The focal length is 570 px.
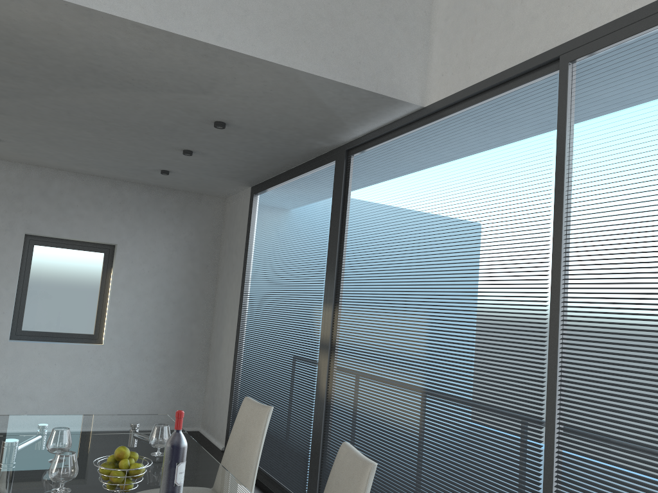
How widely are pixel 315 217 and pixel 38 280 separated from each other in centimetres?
337

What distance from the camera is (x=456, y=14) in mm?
3204

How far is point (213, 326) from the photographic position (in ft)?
21.6

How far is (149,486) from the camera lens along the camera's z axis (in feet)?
7.09

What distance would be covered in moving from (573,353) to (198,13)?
228 centimetres

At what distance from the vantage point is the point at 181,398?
6426mm

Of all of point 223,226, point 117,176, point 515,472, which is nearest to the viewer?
point 515,472

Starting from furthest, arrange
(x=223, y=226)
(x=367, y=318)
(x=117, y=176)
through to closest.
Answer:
(x=223, y=226) → (x=117, y=176) → (x=367, y=318)

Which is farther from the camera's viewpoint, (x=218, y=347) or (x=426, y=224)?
(x=218, y=347)

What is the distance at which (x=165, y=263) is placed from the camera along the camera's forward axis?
21.1ft

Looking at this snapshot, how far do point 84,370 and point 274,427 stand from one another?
246cm

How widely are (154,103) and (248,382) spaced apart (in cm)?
277

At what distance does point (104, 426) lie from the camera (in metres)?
3.08

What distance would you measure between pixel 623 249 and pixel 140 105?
301 cm

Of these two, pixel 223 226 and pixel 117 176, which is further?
pixel 223 226

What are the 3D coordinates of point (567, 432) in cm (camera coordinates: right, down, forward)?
(93, 72, 222)

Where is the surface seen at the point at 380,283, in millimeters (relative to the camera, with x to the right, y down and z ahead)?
(322, 233, 3597)

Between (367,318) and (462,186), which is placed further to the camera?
(367,318)

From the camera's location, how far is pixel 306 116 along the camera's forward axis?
12.1 ft

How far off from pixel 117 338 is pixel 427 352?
4184mm

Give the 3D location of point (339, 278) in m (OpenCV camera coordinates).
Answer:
(0.08, 0.23, 4.07)

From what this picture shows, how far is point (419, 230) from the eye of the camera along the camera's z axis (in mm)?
3293

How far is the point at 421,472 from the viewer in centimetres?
296
